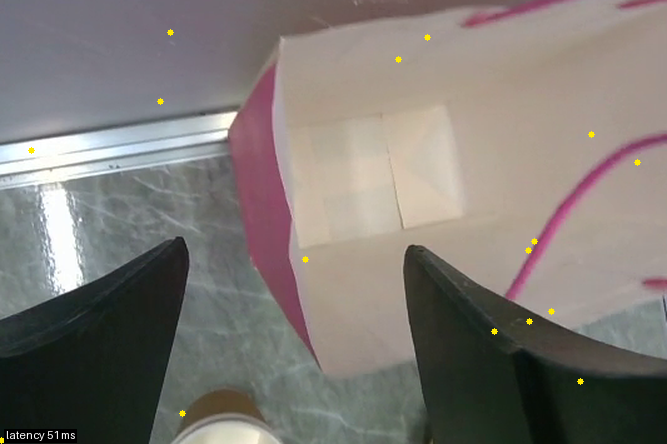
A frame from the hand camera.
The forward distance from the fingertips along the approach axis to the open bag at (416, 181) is two hundred twenty-one millimetres.
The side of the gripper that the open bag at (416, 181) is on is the right.
